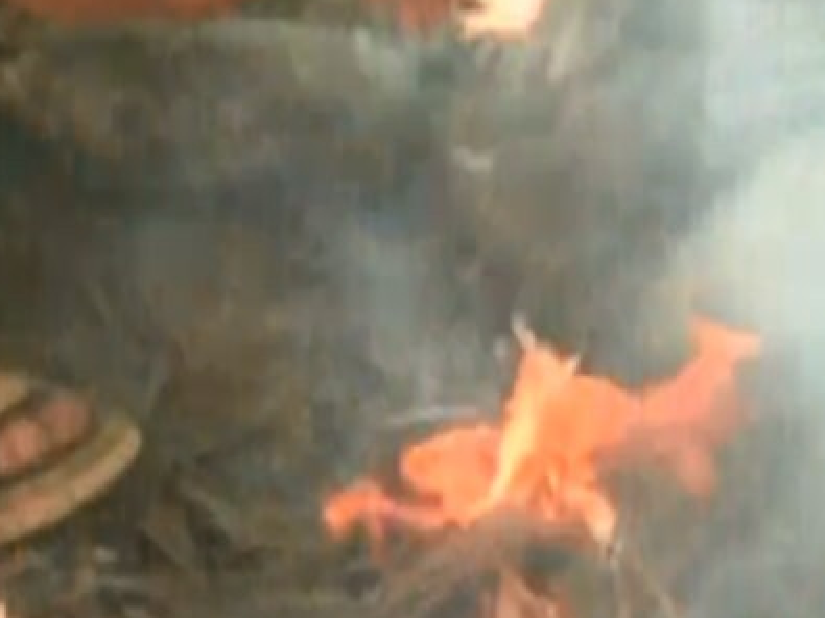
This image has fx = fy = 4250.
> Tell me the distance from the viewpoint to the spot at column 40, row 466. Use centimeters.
255.3 centimeters
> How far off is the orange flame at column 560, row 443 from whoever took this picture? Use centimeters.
255.4 centimeters
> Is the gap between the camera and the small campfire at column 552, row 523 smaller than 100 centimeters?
no
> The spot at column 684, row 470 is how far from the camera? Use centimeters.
253.5 centimeters
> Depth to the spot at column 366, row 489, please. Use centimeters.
255.1 centimeters
